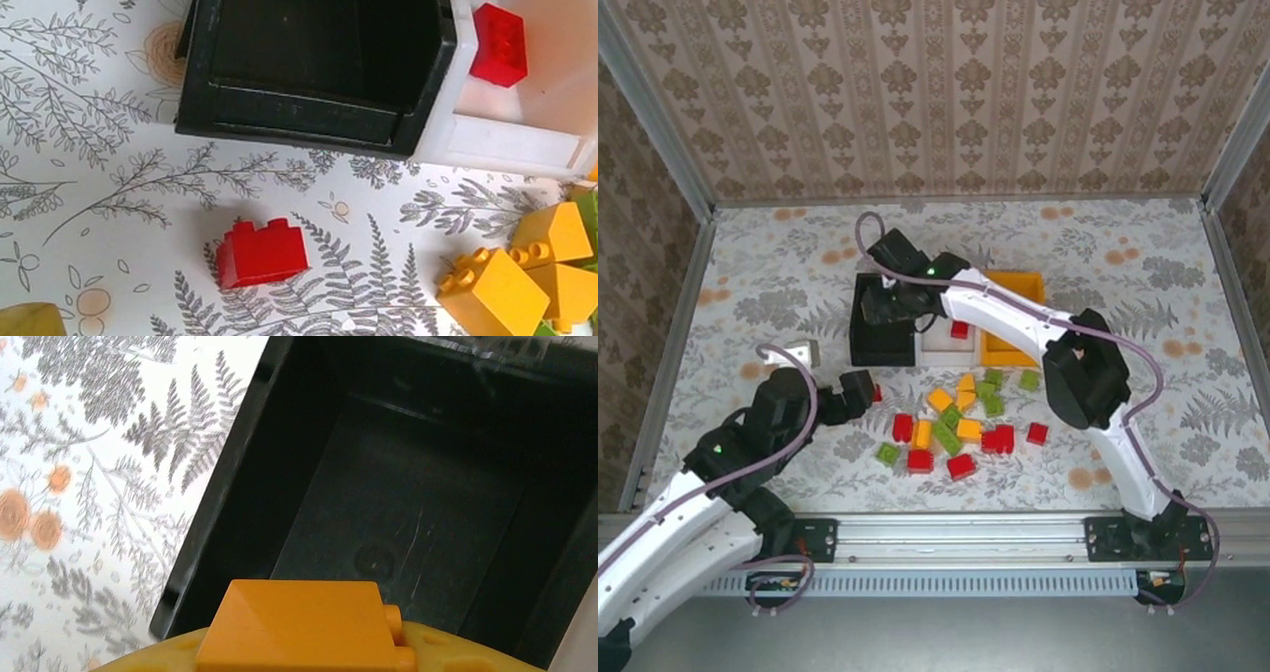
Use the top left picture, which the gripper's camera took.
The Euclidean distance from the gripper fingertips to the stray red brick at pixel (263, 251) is 5.3 inches.
